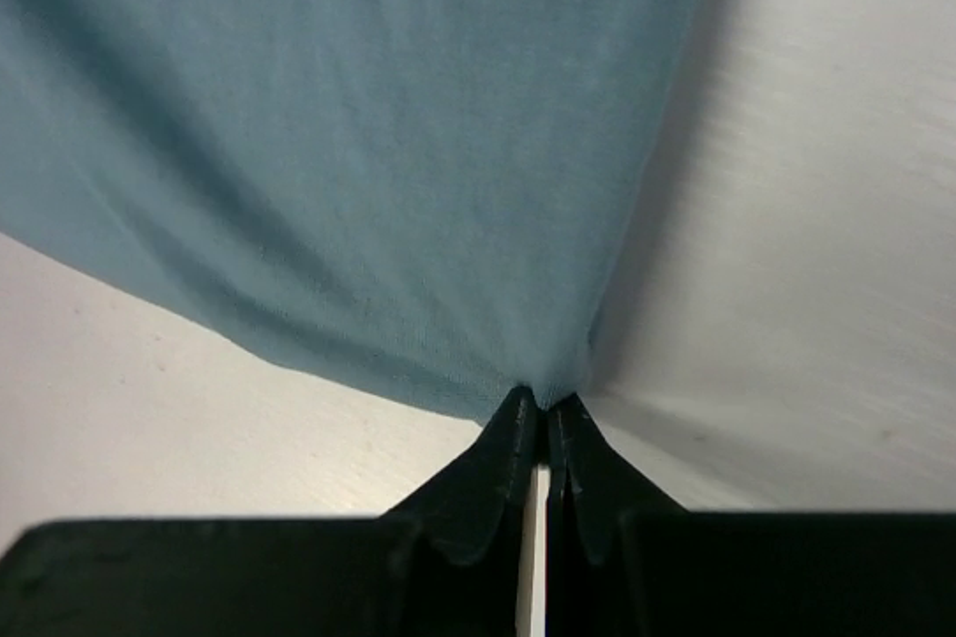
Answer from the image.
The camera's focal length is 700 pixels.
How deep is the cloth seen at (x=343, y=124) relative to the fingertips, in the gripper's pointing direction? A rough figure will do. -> 5 centimetres.
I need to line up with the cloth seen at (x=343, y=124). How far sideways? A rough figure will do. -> 4 centimetres to the left.
